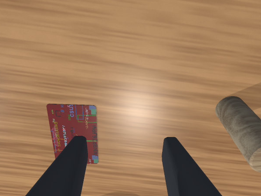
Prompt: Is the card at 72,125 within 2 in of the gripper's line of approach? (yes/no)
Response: no

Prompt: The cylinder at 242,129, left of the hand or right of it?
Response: right

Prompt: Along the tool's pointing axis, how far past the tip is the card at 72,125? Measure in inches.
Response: 4.9

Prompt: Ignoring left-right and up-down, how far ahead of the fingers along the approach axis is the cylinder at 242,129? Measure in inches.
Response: 2.9

